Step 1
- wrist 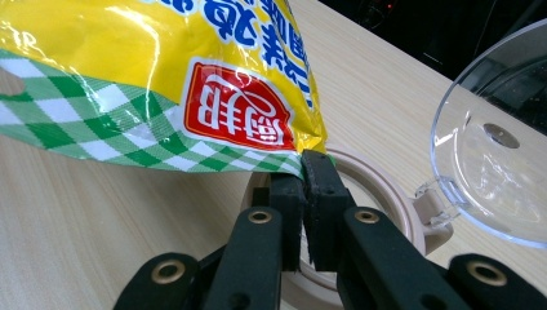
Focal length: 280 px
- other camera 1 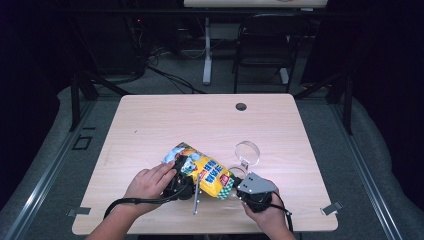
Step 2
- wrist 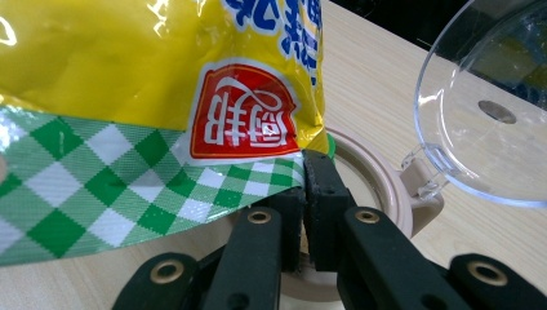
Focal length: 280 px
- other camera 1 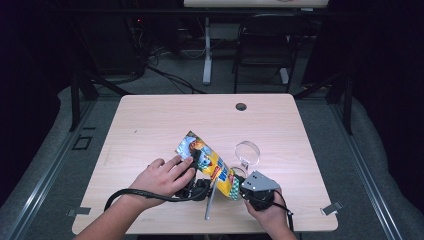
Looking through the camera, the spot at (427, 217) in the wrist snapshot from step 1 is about 13 centimetres away.
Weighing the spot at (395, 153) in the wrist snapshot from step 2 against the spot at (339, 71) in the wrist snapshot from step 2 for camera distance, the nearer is the spot at (395, 153) in the wrist snapshot from step 2.
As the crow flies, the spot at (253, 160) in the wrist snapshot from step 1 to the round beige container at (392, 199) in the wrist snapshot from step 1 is 8 centimetres.
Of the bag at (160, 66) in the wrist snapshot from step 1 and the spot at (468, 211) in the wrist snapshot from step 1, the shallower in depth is the bag at (160, 66) in the wrist snapshot from step 1.
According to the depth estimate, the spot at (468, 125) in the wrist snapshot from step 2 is 11 centimetres from the camera.
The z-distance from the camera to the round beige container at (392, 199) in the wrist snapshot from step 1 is 13 centimetres.
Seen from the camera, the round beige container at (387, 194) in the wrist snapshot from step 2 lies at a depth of 12 centimetres.
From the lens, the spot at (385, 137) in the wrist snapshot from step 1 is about 32 centimetres away.
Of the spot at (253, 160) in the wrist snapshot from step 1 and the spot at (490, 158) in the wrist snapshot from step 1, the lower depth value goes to the spot at (253, 160) in the wrist snapshot from step 1.
